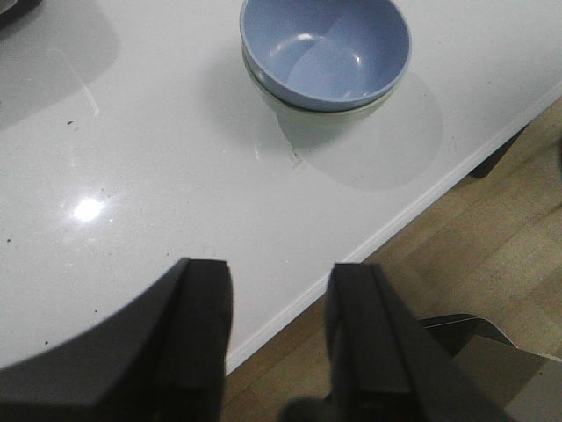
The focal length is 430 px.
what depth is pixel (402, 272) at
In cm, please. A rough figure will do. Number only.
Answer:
113
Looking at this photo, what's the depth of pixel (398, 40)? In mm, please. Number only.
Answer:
349
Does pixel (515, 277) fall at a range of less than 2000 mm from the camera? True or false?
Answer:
true
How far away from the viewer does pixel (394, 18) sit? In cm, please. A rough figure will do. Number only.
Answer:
35
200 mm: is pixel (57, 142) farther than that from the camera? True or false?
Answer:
true
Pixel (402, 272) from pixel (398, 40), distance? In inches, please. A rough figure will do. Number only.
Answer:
35
